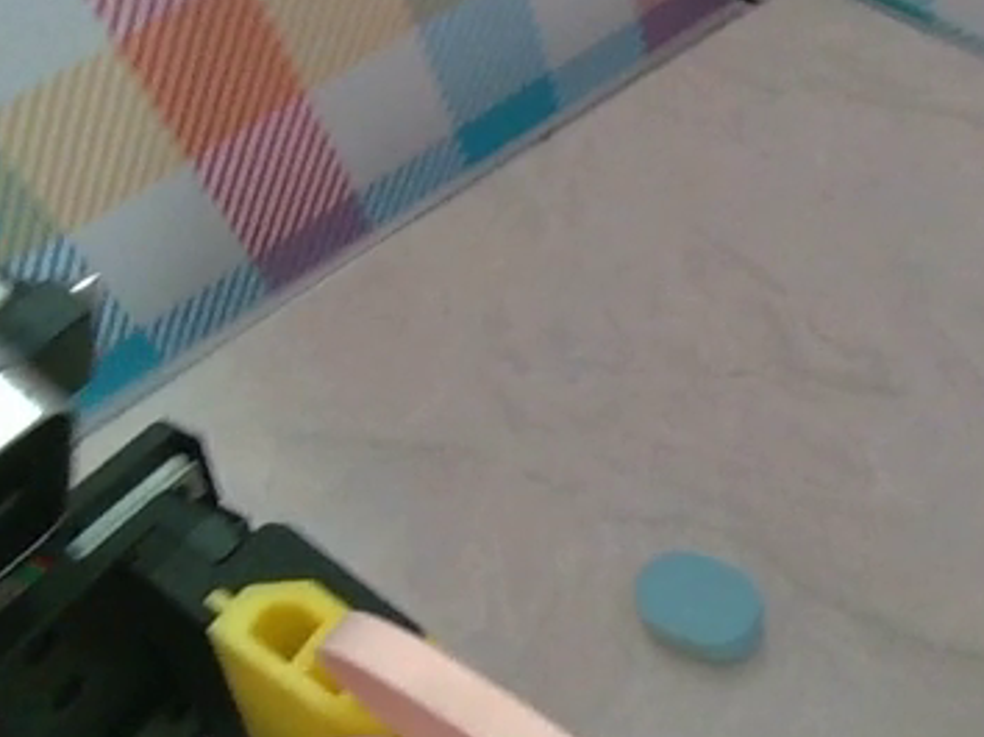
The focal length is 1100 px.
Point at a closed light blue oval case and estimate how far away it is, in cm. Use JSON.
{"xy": [701, 607], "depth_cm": 48.5}
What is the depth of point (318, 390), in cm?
65.0
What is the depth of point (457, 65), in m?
0.773
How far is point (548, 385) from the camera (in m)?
0.616
